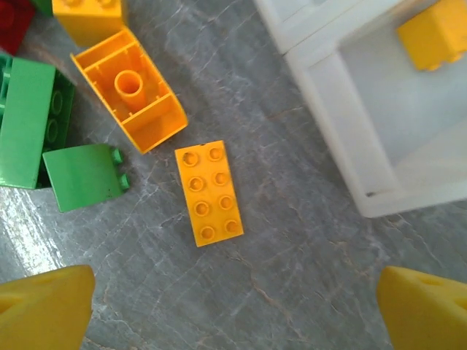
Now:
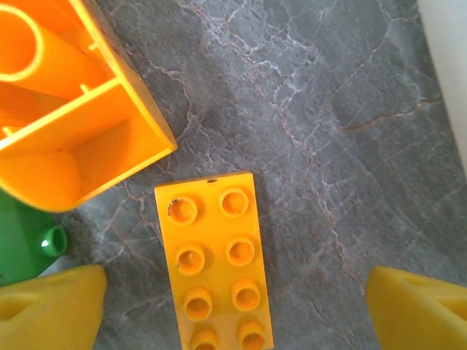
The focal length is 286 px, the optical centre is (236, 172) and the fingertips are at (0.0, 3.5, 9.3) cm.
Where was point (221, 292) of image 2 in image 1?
[212, 201]
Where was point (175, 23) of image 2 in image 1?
[177, 71]
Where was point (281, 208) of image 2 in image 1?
[239, 160]
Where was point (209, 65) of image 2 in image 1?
[195, 90]
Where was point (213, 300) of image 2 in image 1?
[209, 204]
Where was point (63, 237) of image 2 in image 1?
[128, 180]
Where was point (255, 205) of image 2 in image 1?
[225, 155]
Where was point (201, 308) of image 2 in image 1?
[203, 209]
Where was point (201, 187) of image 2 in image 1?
[198, 147]
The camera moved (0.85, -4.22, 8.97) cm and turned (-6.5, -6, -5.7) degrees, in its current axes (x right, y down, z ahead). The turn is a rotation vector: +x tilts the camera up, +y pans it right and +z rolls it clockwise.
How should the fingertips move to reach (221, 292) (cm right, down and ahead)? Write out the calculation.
Match in image 1: (212, 201)
Lens distortion: small
Corrected for the turn = (212, 201) rotated by (6.5, 6, 5.7) degrees = (241, 167)
Parallax in y = 167 − 292 = -125 px
Pixels from centre = 167 − 172 = -5 px
Depth = (focal length × move down − pixels from centre × move ahead) ÷ parallax = (286 × (-4.22) − (-5) × 8.97) ÷ (-125) = (-1206.92 − (-44.85)) ÷ (-125) = -1162.07 ÷ (-125) = 9.3 cm
Right of the camera = (x − centre x) × depth ÷ focal length = (221 − 236) × 9.3 ÷ 286 = -0.5 cm
Down from the camera = (y − centre y) × depth ÷ focal length = (292 − 172) × 9.3 ÷ 286 = 3.9 cm
Offset = (right, down, depth) − fingertips = (-0.5, 3.9, 9.3) − (0.0, 3.5, 9.3) = (-0.5, 0.4, 0.0) cm
Would the fingertips close on that exact spot? yes
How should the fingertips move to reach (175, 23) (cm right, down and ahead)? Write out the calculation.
Match in image 1: (177, 71)
Lens distortion: small
Corrected for the turn = (177, 71) rotated by (6.5, 6, 5.7) degrees = (218, 30)
Parallax in x = 218 − 175 = 43 px
Pixels from centre = 218 − 236 = -18 px
Depth = (focal length × move right − pixels from centre × move ahead) ÷ parallax = (286 × 0.85 − (-18) × 8.97) ÷ 43 = (243.1 − (-161.46)) ÷ 43 = 404.56 ÷ 43 = 9.4 cm
Right of the camera = (x − centre x) × depth ÷ focal length = (175 − 236) × 9.4 ÷ 286 = -2.0 cm
Down from the camera = (y − centre y) × depth ÷ focal length = (23 − 172) × 9.4 ÷ 286 = -4.9 cm
Offset = (right, down, depth) − fingertips = (-2.0, -4.9, 9.4) − (0.0, 3.5, 9.3) = (-2.0, -8.4, 0.1) cm
Would the fingertips close on that exact spot? no
